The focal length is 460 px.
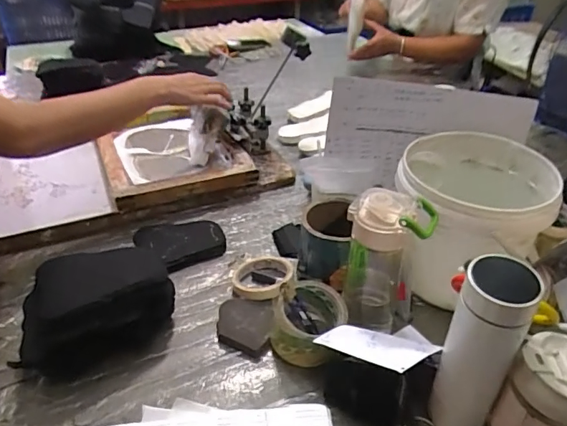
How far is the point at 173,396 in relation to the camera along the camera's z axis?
559 millimetres

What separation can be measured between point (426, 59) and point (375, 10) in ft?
0.760

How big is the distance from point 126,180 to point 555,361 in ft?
2.247

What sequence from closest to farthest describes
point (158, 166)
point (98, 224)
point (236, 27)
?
point (98, 224) → point (158, 166) → point (236, 27)

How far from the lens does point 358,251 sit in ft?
2.083

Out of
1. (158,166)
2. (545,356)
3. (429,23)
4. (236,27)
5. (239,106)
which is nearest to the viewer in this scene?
(545,356)

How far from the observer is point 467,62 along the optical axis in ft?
4.693

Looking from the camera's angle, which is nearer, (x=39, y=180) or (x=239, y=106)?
(x=39, y=180)

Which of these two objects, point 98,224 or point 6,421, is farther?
point 98,224

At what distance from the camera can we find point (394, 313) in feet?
2.122

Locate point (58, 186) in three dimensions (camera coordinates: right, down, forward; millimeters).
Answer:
(-407, -49, 848)

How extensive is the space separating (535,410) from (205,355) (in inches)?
15.10

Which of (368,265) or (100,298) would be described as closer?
(100,298)

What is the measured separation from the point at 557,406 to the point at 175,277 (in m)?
0.512

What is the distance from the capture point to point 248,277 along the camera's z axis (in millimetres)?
724

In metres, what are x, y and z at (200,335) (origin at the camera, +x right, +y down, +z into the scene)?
(-0.112, 0.165, 0.634)

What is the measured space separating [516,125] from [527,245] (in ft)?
0.663

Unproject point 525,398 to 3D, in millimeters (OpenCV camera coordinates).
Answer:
(224, 171, 424)

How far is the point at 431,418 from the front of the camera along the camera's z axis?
1.748ft

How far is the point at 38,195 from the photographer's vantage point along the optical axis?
83.0 cm

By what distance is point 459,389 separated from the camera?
49.6cm

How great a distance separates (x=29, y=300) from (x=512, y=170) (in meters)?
0.687

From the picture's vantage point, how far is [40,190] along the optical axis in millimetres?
838
